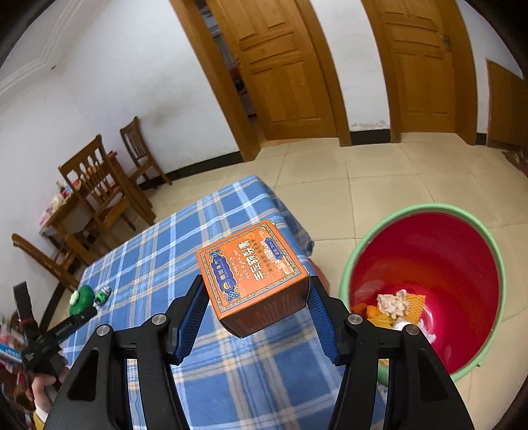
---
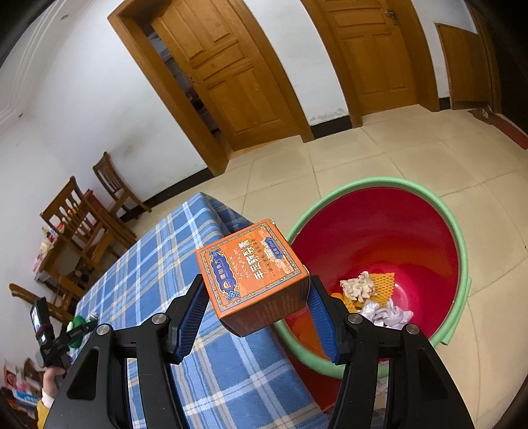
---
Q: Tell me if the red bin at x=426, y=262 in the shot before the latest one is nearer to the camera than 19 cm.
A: No
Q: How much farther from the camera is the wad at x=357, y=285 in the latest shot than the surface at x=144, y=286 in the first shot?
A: 7.6 cm
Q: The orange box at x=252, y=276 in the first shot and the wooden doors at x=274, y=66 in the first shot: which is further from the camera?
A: The wooden doors
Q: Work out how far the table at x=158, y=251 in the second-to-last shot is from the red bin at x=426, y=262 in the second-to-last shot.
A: About 50.1 cm
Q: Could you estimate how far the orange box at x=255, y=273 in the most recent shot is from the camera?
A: About 9.7 cm
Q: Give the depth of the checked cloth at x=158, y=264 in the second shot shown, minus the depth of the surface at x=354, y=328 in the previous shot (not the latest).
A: 26.2 cm
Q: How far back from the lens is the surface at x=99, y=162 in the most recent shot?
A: About 170.7 cm
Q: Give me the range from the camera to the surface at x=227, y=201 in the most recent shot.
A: About 150.5 cm
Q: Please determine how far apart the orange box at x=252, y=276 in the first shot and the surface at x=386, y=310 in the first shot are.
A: About 38.9 cm
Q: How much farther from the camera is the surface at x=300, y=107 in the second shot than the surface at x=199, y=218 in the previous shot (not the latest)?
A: 99.5 cm
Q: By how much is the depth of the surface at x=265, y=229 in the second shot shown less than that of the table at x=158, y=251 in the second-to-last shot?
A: 23.1 cm
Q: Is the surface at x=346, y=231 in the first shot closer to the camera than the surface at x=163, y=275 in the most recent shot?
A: No
